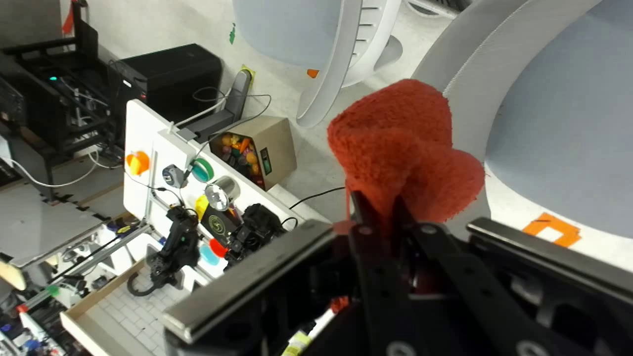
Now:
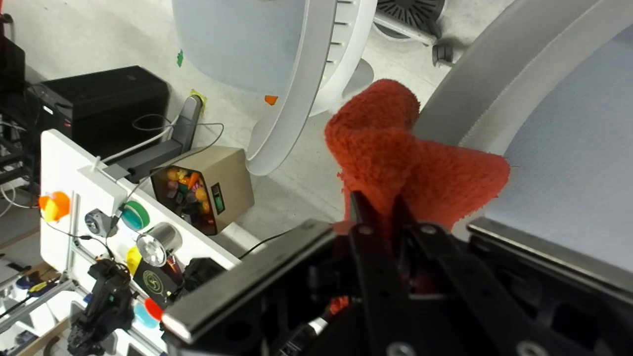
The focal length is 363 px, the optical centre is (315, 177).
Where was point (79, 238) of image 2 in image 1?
[156, 190]
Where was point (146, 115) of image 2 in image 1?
[203, 88]
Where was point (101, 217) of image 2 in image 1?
[175, 171]
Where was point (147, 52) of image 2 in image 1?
[203, 31]
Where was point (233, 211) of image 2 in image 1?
[278, 174]
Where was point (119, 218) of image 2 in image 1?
[190, 172]
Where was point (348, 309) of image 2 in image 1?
on the gripper
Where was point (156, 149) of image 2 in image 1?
[211, 118]
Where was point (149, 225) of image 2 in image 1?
[214, 178]
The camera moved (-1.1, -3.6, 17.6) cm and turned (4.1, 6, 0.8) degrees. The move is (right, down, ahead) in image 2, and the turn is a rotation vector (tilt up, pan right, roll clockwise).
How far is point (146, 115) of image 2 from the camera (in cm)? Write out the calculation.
Match in image 1: (203, 88)
Lens distortion: small
With the camera's turn undone = (203, 88) rotated by (-4.1, -6, -0.8) degrees = (161, 114)
Shift in x = 161 − 146 = 15 px
Pixels from centre = 161 − 315 = -154 px
Depth = (focal length × move right − pixels from centre × move ahead) / shift = (363 × (-1.1) − (-154) × 17.6) / 15 = (-399.3 − (-2710.4)) / 15 = 2311.1 / 15 = 154.1 cm
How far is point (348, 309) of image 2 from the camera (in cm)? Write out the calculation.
Match in image 1: it moves with the camera, so can't triangulate
Estimated depth ≈ 9.1 cm
